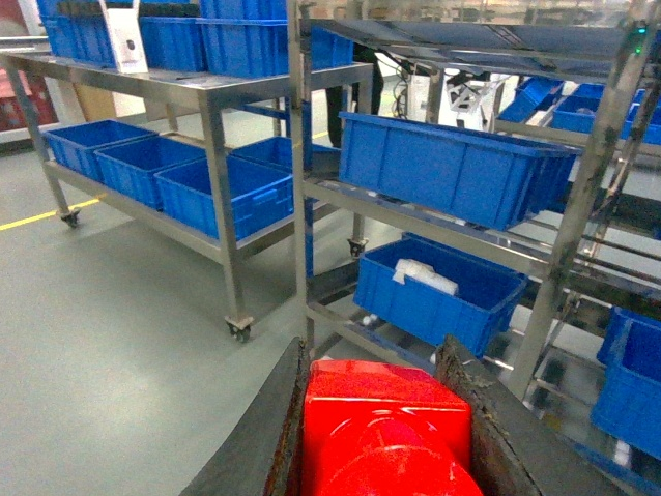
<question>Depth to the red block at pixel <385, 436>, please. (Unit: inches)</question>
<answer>3.0 in</answer>
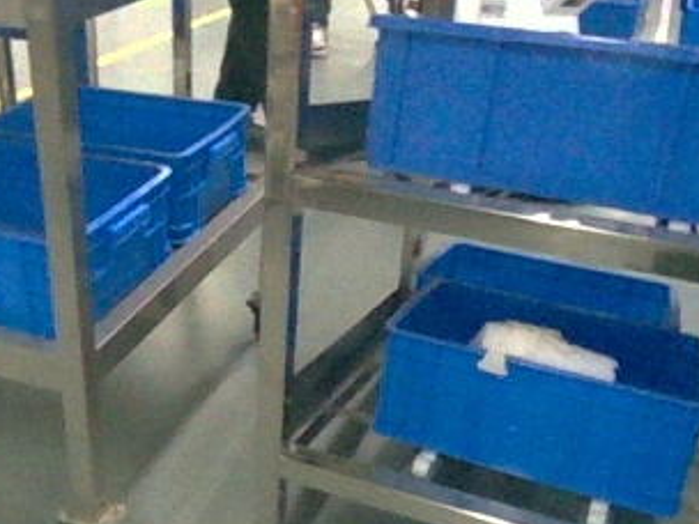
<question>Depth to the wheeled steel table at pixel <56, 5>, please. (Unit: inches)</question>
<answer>40.8 in</answer>
